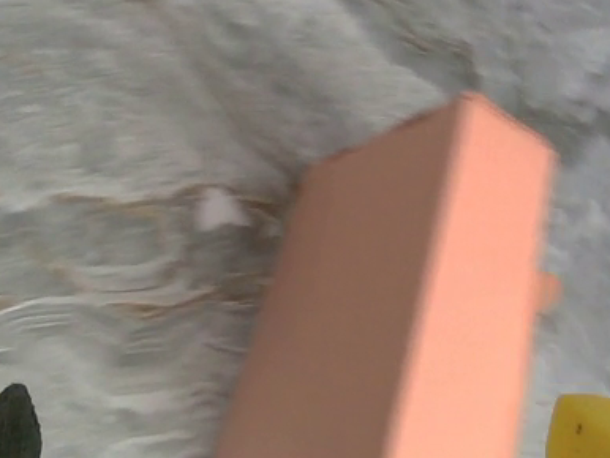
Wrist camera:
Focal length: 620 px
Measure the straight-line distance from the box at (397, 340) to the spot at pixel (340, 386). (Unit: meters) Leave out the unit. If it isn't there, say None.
0.026
